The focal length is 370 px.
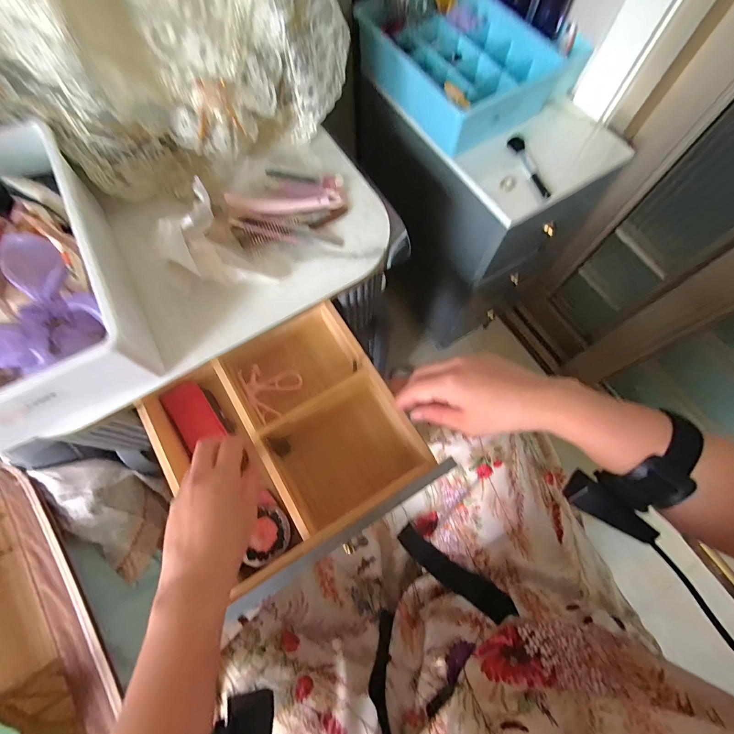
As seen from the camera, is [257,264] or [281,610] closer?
[257,264]

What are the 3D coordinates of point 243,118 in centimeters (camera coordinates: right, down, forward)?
(-15.0, -30.1, 44.6)

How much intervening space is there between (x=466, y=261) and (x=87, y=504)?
0.719m

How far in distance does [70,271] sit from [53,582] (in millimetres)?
423

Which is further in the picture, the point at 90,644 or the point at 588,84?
the point at 588,84

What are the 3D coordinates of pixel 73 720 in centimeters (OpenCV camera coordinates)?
(-34.8, 41.9, 43.5)

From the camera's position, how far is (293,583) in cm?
50.8

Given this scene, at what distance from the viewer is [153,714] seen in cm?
21.8

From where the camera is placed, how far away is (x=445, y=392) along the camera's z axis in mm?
331

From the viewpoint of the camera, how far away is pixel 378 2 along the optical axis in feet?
1.928

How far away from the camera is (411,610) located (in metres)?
0.503

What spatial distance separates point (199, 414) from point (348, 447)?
197mm

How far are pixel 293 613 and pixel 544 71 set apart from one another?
89.0cm

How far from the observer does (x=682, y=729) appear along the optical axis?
0.206 metres

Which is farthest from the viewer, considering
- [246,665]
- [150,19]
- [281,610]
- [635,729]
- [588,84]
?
[588,84]

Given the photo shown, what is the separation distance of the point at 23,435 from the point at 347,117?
0.882 meters

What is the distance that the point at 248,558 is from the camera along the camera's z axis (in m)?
0.417

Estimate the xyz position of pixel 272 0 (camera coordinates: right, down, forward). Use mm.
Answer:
(-98, -380, 381)

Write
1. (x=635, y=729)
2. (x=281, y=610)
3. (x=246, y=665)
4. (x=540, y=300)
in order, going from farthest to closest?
1. (x=540, y=300)
2. (x=281, y=610)
3. (x=246, y=665)
4. (x=635, y=729)

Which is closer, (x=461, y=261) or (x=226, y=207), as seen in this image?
(x=226, y=207)

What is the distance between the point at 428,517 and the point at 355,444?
0.646 feet

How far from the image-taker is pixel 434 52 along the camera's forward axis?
58.7cm

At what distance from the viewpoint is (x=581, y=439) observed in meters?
0.301
